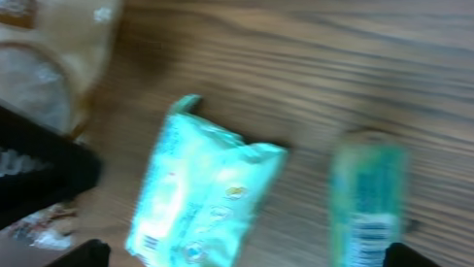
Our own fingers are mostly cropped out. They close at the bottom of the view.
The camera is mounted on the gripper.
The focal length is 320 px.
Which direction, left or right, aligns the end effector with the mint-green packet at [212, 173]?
Left.
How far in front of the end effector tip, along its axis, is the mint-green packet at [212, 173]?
About 75 mm.
